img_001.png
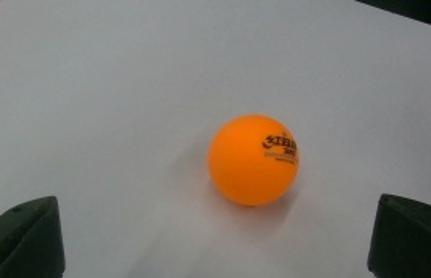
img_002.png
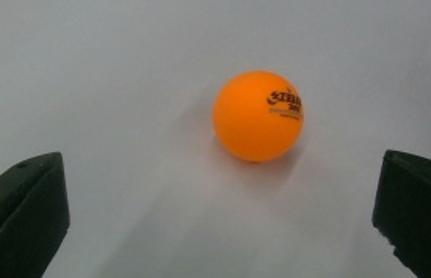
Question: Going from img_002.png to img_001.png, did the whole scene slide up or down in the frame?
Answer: down

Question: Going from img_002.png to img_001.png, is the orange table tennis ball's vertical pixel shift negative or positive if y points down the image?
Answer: positive

